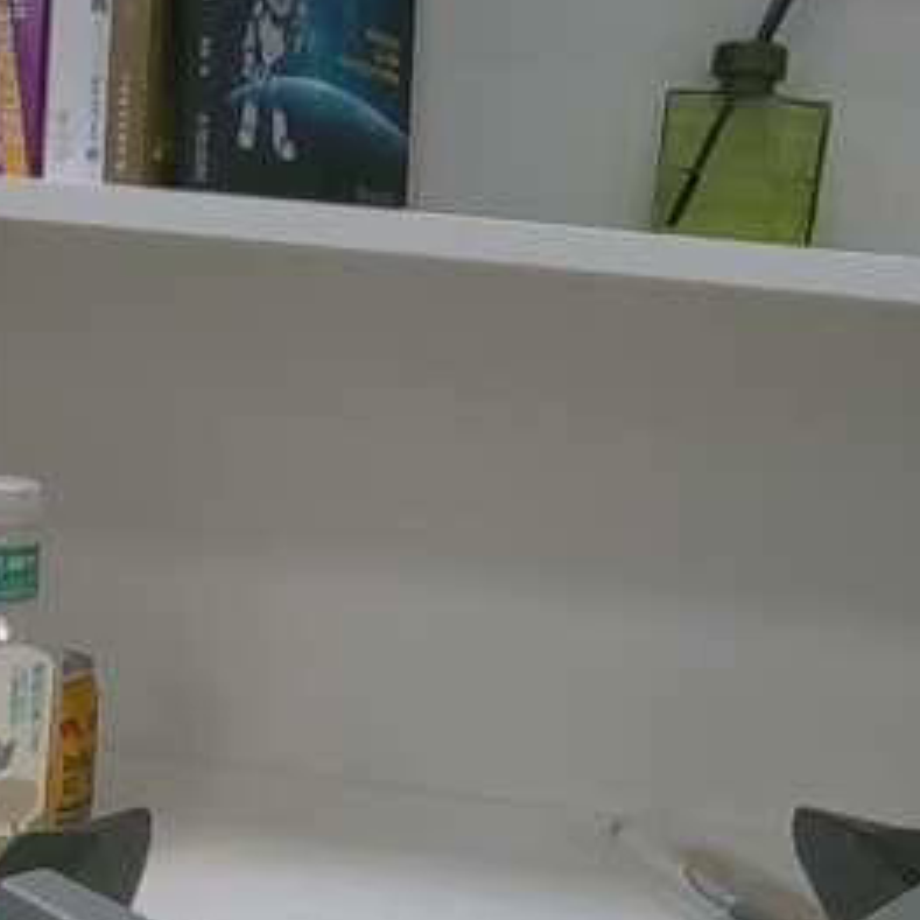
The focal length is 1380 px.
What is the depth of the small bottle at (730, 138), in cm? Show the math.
True size ≈ 8.5 cm
Edges: (661, 130), (825, 149)
Size in pixels = √((825 - 661)² + (149 - 130)²) = 165 px
Distance from the camera = focal length · true size / size in pixels = 1380 · 8.5 / 165 = 71.1 cm
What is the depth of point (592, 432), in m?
0.80
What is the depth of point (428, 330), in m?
0.80
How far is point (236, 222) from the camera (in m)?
0.56
